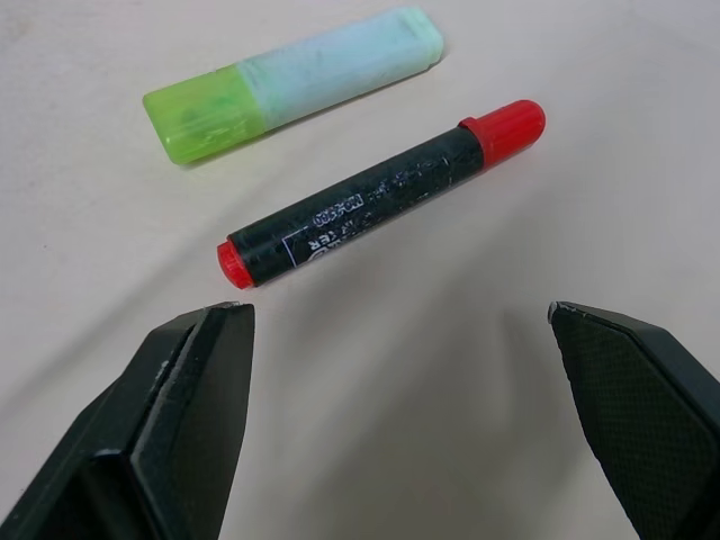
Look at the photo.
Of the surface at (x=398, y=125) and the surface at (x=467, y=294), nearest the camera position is the surface at (x=467, y=294).
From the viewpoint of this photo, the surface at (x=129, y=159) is 15 cm away.
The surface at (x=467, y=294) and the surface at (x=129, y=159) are 12 cm apart.
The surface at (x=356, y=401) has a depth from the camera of 12 cm.
